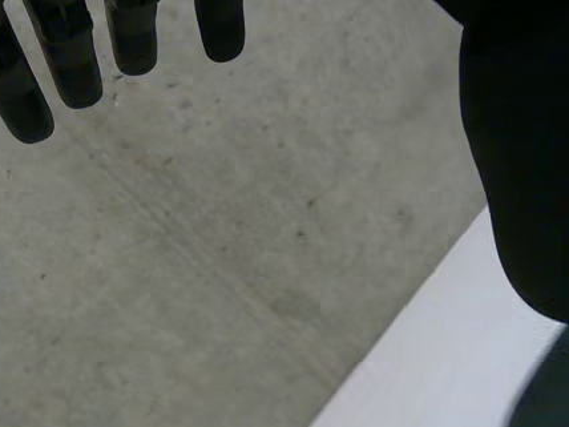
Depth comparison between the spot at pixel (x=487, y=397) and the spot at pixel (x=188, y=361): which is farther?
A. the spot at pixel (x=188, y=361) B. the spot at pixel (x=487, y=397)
A. the spot at pixel (x=188, y=361)

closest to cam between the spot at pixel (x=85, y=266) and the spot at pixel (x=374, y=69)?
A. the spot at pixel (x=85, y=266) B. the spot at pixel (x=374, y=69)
A. the spot at pixel (x=85, y=266)

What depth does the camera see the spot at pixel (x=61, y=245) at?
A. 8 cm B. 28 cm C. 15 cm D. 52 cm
D. 52 cm

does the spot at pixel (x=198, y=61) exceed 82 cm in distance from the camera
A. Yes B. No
B. No

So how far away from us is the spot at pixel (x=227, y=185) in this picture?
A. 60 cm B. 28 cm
A. 60 cm

